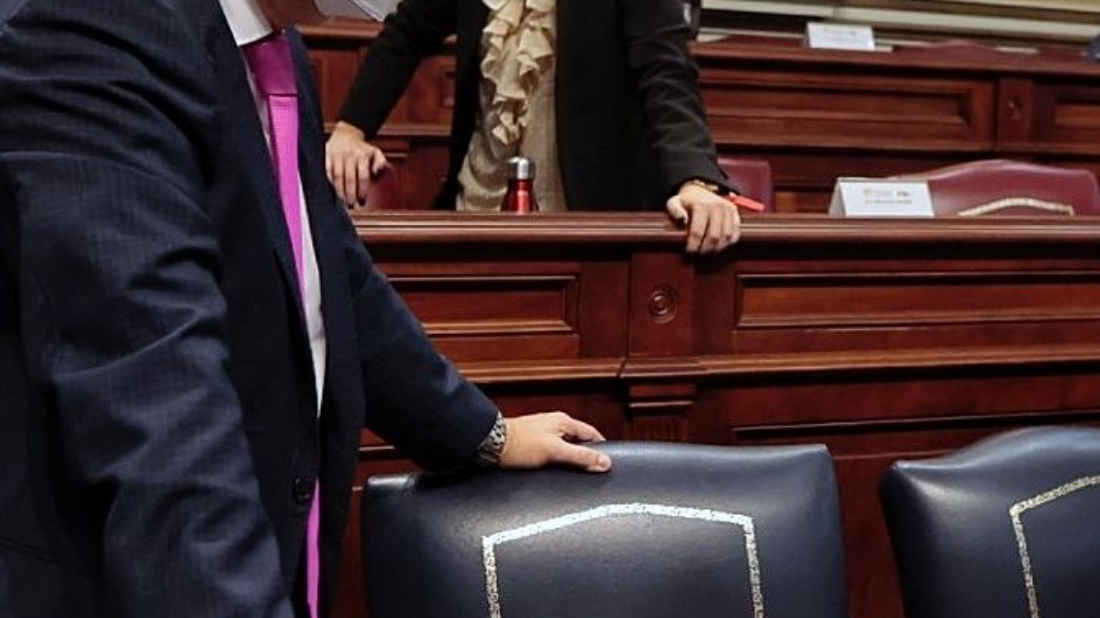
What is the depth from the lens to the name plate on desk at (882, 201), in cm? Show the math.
Edges: (831, 198), (932, 199)
True size parallel to the image plane ≈ 15.9 cm
Apparent size = √((932 − 831)² + (199 − 198)²) = 101 px
Focal length ≈ 1870 px
Distance from the camera = focal length × true size / apparent size = 1870 × 15.9 / 101 = 294.4 cm
